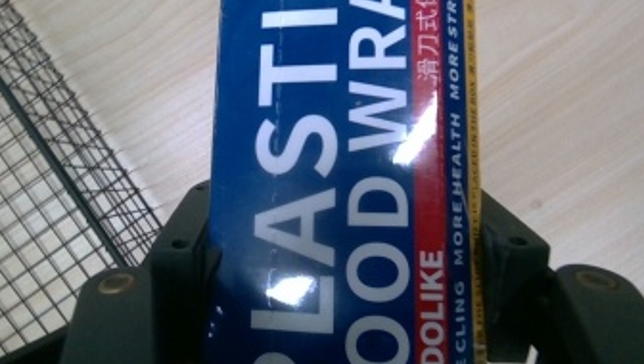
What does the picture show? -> A blue box of plastic food wrap is between black gripper fingers above a pale wood-grain surface, with a black wire mesh object at the left.
For my depth test, please say which of the spot at x=342, y=2 and the spot at x=621, y=48 is the farther object. -> the spot at x=621, y=48
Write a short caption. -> A gripper at a blue plastic food wrap box.
